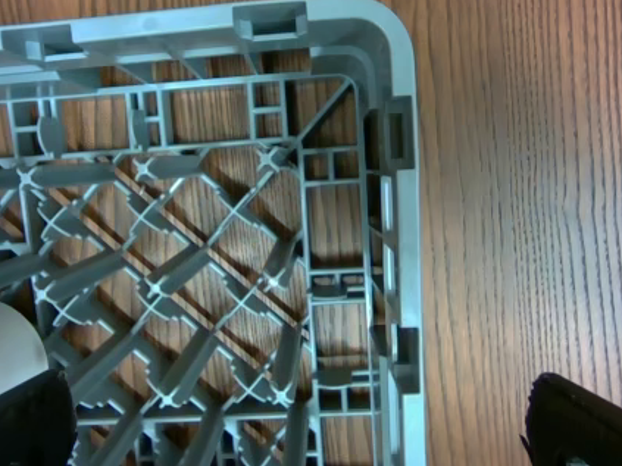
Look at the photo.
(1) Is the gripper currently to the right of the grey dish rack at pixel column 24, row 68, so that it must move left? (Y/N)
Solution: Y
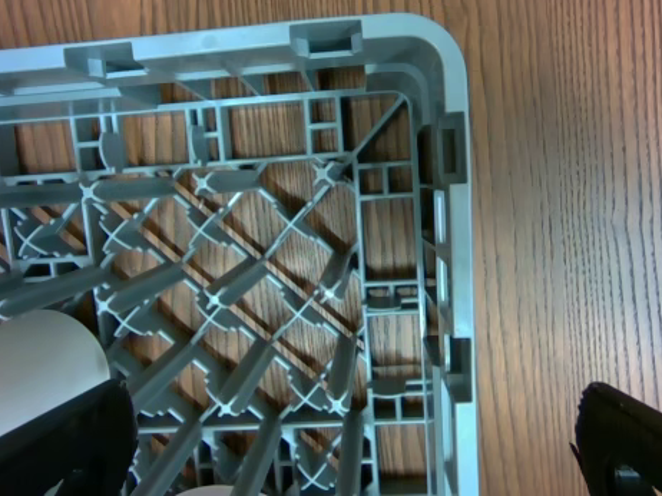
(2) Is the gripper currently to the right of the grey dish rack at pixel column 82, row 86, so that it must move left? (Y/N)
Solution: Y
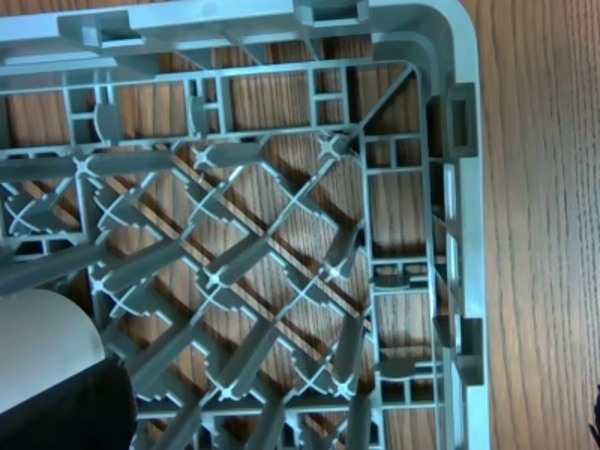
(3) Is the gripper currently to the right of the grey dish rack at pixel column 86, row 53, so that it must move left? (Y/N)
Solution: Y
